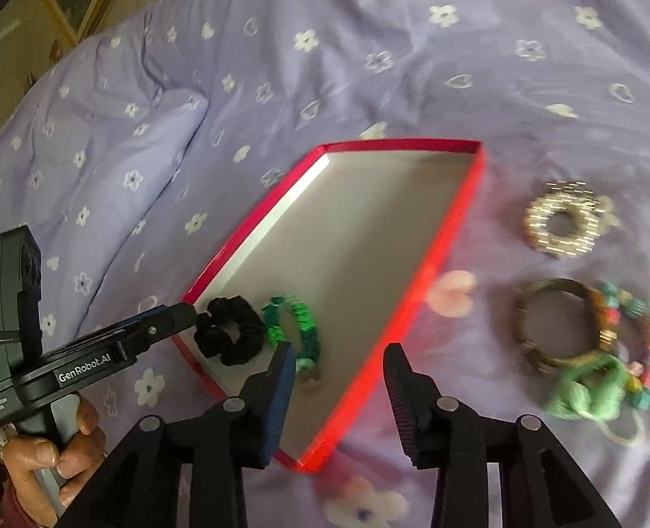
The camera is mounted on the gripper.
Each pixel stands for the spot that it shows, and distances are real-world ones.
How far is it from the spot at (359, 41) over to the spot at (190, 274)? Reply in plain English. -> Around 442 mm.
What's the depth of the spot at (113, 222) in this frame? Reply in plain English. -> 489 mm or so.
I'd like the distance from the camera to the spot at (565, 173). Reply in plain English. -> Depth: 178 mm.
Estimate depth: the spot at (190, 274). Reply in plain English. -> Roughly 339 mm.
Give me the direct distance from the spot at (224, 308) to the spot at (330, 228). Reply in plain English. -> Roughly 124 mm.
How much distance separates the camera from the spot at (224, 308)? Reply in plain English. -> Its depth is about 247 mm.
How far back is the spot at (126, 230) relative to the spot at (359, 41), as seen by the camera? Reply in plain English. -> Roughly 146 mm.
